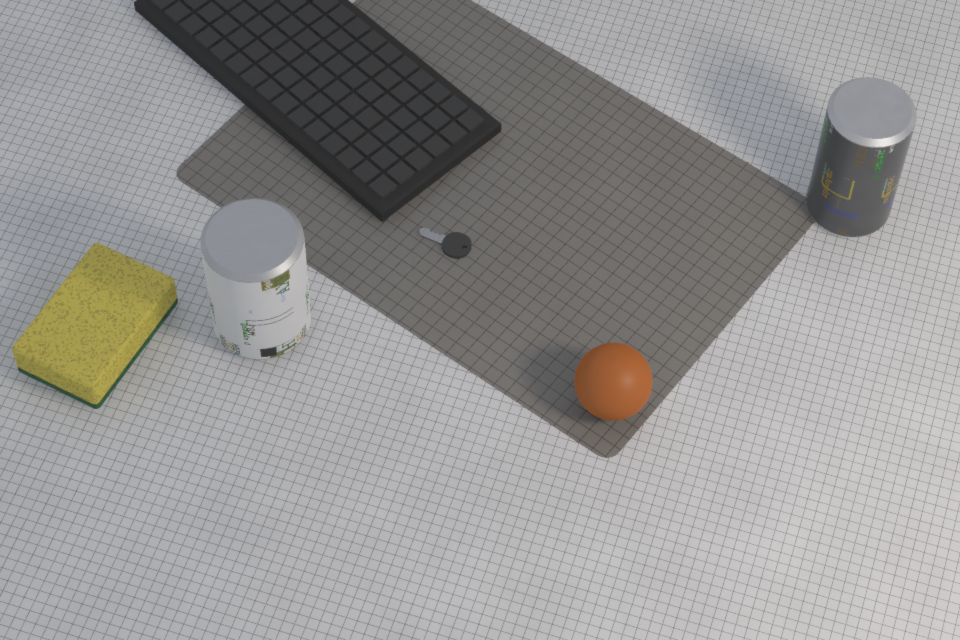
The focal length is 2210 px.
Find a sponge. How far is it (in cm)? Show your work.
Pixel: (95, 325)
Edges: (49, 386), (141, 263)
Apparent size = sqrt((141 - 49)^2 + (386 - 263)^2) = 154 px
Actual size: about 11.6 cm
Depth = focal length * actual size / apparent size = 2210 * 11.6 / 154 = 166.5 cm
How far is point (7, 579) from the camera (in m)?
1.543
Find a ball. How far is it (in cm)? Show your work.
Pixel: (613, 381)
Edges: (585, 354), (640, 409)
Apparent size = sqrt((640 - 585)^2 + (409 - 354)^2) = 78 px
Actual size: about 5.6 cm
Depth = focal length * actual size / apparent size = 2210 * 5.6 / 78 = 158.7 cm
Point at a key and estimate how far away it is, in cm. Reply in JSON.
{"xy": [450, 242], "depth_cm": 170.4}
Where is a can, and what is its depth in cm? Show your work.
Pixel: (256, 278)
Edges: (207, 286), (306, 270)
Apparent size = sqrt((306 - 207)^2 + (286 - 270)^2) = 100 px
Actual size: about 7.2 cm
Depth = focal length * actual size / apparent size = 2210 * 7.2 / 100 = 159.1 cm
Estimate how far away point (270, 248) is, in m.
1.568
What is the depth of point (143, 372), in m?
1.639
